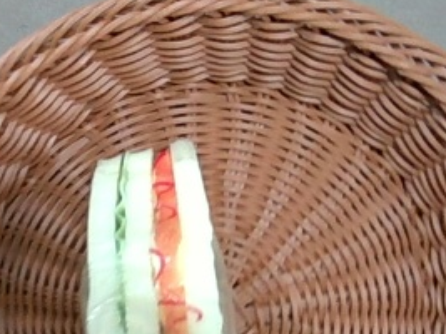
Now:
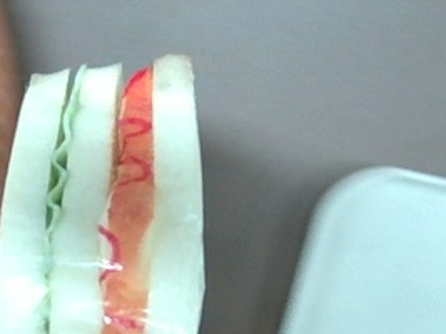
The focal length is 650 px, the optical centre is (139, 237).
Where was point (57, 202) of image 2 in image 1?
moved
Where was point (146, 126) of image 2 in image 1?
moved
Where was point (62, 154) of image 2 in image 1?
moved
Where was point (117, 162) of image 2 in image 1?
moved
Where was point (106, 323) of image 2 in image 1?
moved
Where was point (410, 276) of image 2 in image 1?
out of view
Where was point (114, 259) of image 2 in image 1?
moved
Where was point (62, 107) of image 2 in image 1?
moved
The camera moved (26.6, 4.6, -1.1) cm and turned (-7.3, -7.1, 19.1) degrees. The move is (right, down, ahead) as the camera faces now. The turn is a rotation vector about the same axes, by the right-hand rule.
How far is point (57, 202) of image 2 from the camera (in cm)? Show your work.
In image 1: it moved, so can't triangulate
Estimated depth: about 14.1 cm
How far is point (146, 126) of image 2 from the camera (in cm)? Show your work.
In image 1: it moved, so can't triangulate
Estimated depth: about 15.3 cm
